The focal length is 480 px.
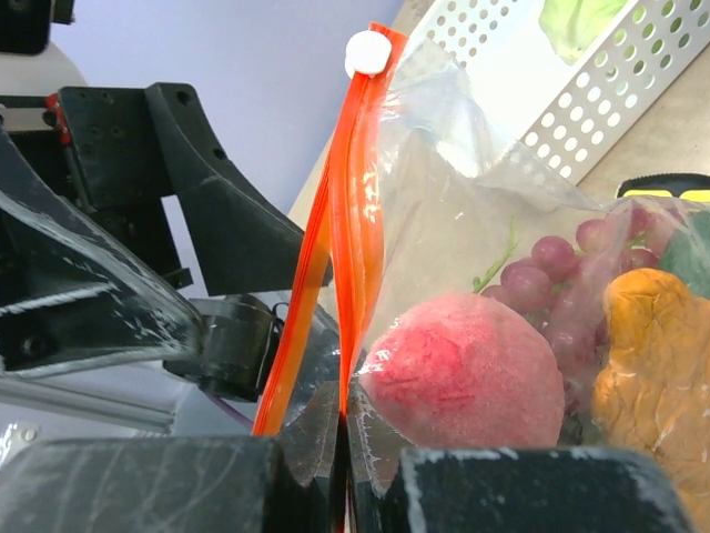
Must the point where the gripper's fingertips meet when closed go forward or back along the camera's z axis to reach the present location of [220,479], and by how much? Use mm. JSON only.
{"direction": "back", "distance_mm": 111}

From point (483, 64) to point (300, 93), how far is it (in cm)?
29.6

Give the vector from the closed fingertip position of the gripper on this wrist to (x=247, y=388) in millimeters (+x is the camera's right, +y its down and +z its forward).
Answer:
(-86, 64, 256)

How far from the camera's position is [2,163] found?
148 millimetres

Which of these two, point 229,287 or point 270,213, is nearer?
point 270,213

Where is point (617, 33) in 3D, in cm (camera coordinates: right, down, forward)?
(15.3, -13.6, 28.2)

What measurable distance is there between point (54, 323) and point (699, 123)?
367mm

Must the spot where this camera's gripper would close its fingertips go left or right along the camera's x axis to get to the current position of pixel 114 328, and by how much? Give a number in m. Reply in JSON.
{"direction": "left", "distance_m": 0.071}

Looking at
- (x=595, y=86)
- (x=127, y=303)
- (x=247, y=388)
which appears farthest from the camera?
(x=247, y=388)

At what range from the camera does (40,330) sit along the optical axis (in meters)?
0.164

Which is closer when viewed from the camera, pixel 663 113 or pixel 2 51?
pixel 2 51

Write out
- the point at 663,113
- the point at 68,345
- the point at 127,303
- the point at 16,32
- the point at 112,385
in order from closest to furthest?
the point at 127,303, the point at 68,345, the point at 16,32, the point at 663,113, the point at 112,385

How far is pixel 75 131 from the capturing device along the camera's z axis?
0.628ft

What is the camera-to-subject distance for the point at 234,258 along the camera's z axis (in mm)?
211

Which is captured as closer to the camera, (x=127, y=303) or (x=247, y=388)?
(x=127, y=303)

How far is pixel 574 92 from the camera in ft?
0.974

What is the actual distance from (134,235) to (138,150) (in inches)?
1.49

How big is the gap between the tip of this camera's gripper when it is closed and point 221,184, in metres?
0.105

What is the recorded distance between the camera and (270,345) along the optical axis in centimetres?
42.9

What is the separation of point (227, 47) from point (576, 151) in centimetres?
48.1

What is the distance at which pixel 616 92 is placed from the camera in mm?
310

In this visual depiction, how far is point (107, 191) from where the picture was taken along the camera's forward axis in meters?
0.199

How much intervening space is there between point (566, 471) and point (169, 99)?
0.734 feet

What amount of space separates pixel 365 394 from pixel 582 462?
8.9 cm

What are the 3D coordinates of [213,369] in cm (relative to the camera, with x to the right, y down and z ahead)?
(-11.6, 8.4, 39.3)

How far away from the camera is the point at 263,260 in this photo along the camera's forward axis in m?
0.203

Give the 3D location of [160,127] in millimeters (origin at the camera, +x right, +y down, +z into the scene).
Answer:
(-88, -63, 216)
